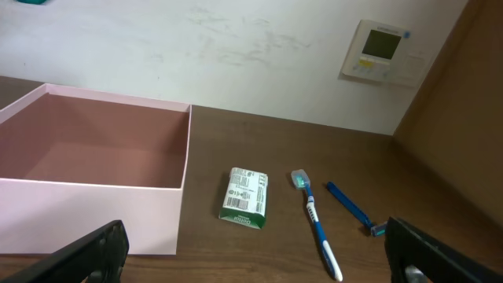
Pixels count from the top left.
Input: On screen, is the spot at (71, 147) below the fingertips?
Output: No.
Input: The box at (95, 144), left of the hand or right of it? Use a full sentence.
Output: Aligning the TCP with the box at (95, 144) requires a shift to the left.
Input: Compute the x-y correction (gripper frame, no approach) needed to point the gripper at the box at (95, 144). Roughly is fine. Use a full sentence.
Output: The in-plane displacement from the gripper axis to the box at (95, 144) amounts to 24 centimeters left and 10 centimeters down.
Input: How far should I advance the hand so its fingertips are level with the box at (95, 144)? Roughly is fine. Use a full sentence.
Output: The box at (95, 144) lies ahead of the gripper tips, along the gripper axis, by 28 centimeters.
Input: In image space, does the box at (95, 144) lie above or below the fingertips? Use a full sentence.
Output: In the photo, the box at (95, 144) is above the fingertips.
